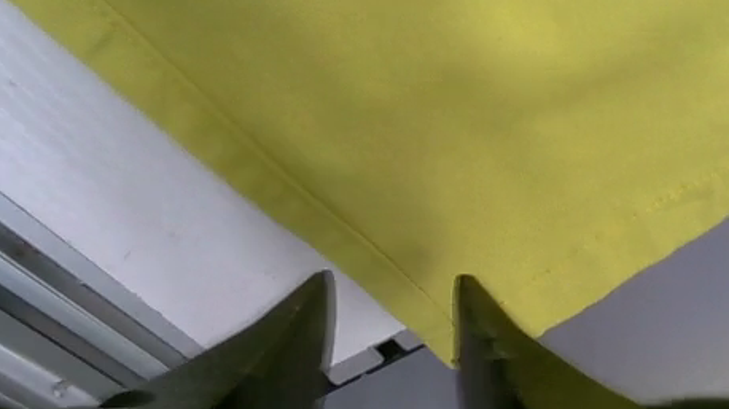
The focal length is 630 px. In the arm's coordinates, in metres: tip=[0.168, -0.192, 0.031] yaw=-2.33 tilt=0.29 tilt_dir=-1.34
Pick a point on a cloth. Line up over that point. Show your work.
Cloth: pixel (510, 58)
Going straight down, the gripper lands at: (383, 244)
Error right in the picture ≈ 0.028 m
Error up in the picture ≈ 0.050 m
Picture right, in the arm's axes = (cos(yaw), sin(yaw)) = (cos(-2.33), sin(-2.33)) = (-0.688, -0.725)
Picture up, in the arm's axes = (-sin(yaw), cos(yaw)) = (0.725, -0.688)
Move = error right × picture right + error up × picture up = 0.028 × (-0.688, -0.725) + 0.050 × (0.725, -0.688) = (0.017, -0.055) m
Goal = tip + move = (0.168, -0.192) + (0.017, -0.055) = (0.185, -0.247) m
Length of the move = √(0.017² + (-0.055)²) = 0.058 m
Already lined up (within 0.02 m)? 0.058 ≥ 0.02, so no
